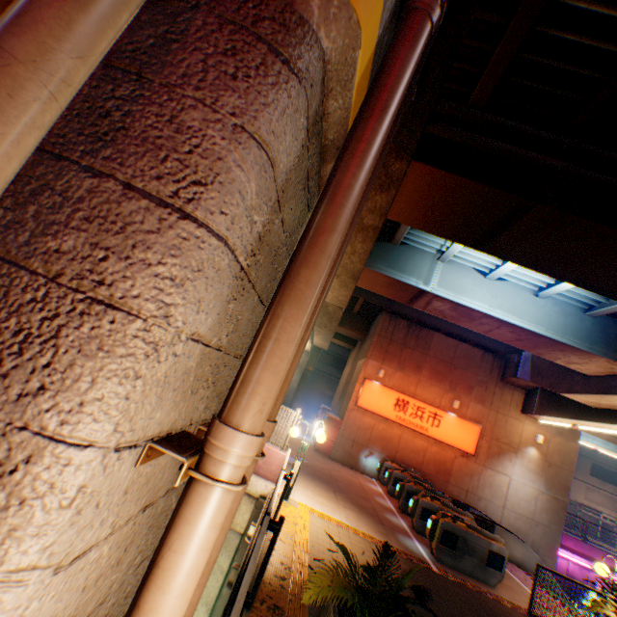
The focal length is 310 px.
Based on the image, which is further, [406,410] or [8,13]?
[406,410]

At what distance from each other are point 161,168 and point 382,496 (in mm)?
15424

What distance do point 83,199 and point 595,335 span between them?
558 inches

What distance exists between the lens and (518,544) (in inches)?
464

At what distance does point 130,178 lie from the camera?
105cm

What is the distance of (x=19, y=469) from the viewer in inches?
34.1

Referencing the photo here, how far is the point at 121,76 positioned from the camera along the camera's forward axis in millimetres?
1146

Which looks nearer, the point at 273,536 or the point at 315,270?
the point at 315,270

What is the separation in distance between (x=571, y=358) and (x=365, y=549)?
32.7ft

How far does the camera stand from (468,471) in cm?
1642

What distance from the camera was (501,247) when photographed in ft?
23.6

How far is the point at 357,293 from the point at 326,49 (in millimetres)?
17797

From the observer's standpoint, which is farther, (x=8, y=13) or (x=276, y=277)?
(x=276, y=277)

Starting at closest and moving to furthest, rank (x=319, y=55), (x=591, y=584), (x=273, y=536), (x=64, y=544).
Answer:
(x=64, y=544) < (x=319, y=55) < (x=273, y=536) < (x=591, y=584)

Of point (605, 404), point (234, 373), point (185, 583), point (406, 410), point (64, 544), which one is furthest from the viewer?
point (406, 410)

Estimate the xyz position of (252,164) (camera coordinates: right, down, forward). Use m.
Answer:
(-0.22, -0.57, 1.22)

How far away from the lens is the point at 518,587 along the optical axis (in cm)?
935

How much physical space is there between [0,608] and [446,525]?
10.9 meters

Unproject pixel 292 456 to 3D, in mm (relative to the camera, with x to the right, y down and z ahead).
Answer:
(-698, 6491, 13531)

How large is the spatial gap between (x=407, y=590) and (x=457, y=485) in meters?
11.9

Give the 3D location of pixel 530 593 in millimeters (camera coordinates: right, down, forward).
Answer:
(5529, 7088, 7676)

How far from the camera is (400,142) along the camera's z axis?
4.70 m

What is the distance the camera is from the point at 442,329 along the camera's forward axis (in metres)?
18.5
